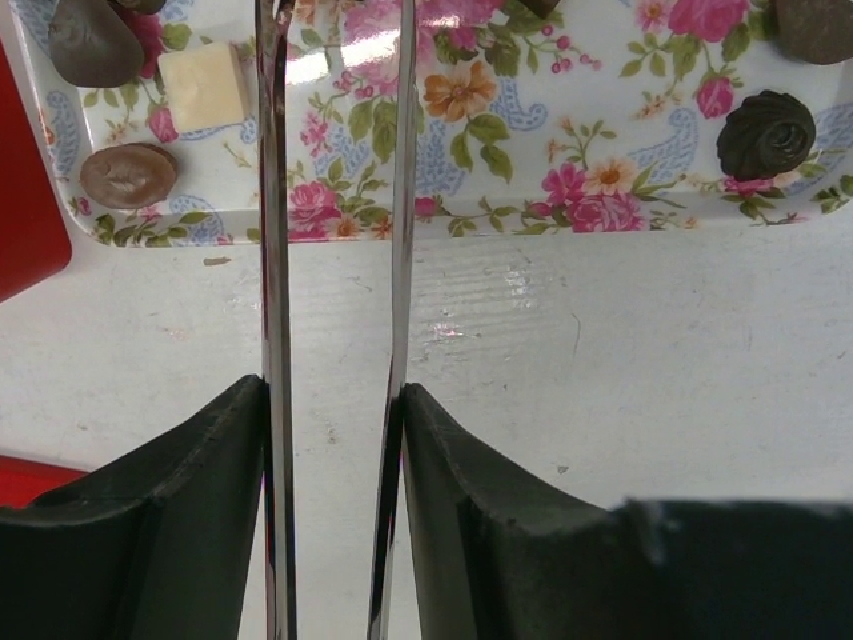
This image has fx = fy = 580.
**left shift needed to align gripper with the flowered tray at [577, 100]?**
No.

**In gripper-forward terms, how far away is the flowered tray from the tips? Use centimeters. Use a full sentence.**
The approach depth from the fingertips to the flowered tray is about 11.2cm.

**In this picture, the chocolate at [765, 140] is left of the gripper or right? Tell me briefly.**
The chocolate at [765, 140] is positioned to the gripper's right.

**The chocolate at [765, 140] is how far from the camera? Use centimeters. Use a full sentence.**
The distance between the lens and the chocolate at [765, 140] is 18.8cm.

